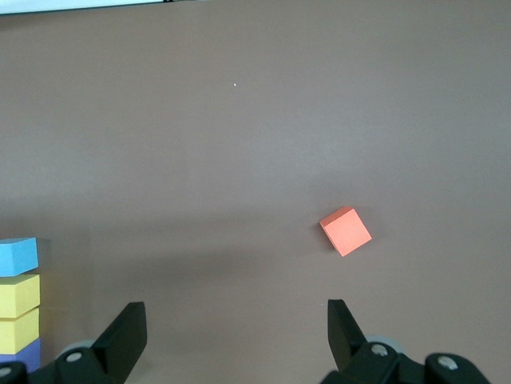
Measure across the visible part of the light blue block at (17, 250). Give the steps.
Actual size ≈ 6.4 cm
Opposite edges: (17, 238), (19, 273)
Size in the image = sqrt((19 - 17)^2 + (273 - 238)^2) = 35 px
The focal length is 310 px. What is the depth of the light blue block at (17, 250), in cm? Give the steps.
Distance from the camera = focal length * actual size / size in the image = 310 * 6.4 / 35 = 56.7 cm
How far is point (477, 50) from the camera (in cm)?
56.5
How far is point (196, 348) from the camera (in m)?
0.608
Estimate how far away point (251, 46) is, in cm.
57.5
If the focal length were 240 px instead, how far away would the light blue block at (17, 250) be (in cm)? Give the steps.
Distance from the camera = focal length * actual size / size in the image = 240 * 6.4 / 35 = 43.9 cm
